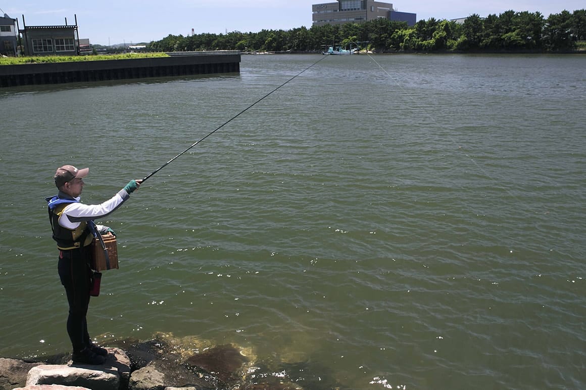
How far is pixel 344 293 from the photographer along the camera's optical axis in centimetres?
755

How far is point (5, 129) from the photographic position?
70.7 feet

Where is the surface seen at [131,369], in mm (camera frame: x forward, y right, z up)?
(5566, -1865, -2008)

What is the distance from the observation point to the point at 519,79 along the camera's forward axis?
42656mm

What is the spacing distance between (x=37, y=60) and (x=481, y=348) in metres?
49.0

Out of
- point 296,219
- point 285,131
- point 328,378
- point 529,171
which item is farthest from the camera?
point 285,131

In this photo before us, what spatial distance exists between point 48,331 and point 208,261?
2779 millimetres

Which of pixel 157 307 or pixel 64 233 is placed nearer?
pixel 64 233

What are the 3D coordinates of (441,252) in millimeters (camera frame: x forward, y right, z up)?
(8773, 2709, -1040)

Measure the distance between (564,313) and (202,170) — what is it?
10.1 metres

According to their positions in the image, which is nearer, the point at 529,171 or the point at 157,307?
the point at 157,307

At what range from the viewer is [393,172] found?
13609 millimetres

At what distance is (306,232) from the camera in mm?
9688

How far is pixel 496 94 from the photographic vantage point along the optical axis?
31.8m

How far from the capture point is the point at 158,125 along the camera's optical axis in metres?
22.4

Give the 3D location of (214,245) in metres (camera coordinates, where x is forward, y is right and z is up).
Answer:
(9.16, -1.49, -0.96)

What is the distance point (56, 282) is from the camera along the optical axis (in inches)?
311

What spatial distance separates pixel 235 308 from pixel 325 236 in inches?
113

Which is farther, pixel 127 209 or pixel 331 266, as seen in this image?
pixel 127 209

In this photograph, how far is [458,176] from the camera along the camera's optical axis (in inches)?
516

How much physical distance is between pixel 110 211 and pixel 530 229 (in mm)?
8220

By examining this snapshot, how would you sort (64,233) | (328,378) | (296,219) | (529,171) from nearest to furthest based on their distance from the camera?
(64,233) < (328,378) < (296,219) < (529,171)

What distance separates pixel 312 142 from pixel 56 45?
5670 cm
